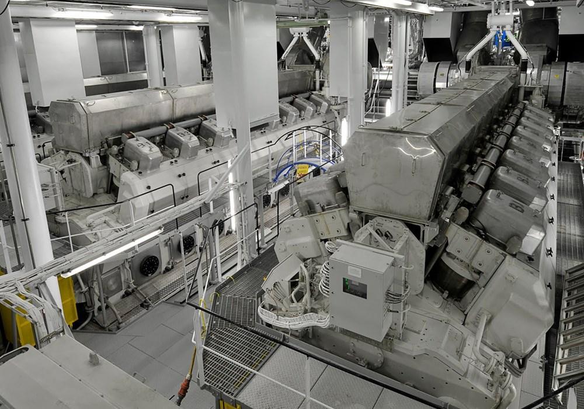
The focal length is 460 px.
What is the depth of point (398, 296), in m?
3.347
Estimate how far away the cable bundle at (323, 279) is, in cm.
366.0
